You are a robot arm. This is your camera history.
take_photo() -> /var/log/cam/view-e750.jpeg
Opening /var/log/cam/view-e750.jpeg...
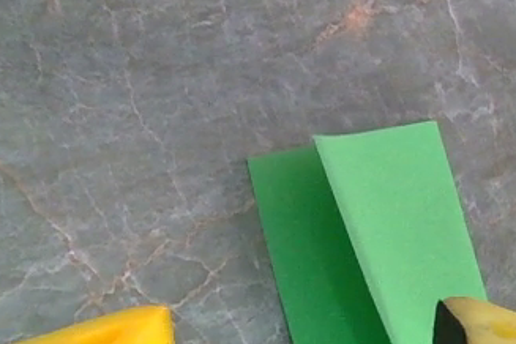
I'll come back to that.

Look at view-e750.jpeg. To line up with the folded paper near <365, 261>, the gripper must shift right.
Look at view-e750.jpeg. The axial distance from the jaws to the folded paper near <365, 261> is 113 mm.
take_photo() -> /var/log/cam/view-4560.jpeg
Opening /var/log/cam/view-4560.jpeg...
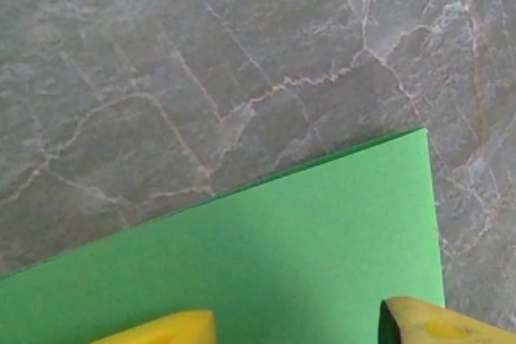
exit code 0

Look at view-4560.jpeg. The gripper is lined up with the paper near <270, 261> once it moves 5 mm left and 5 mm up.
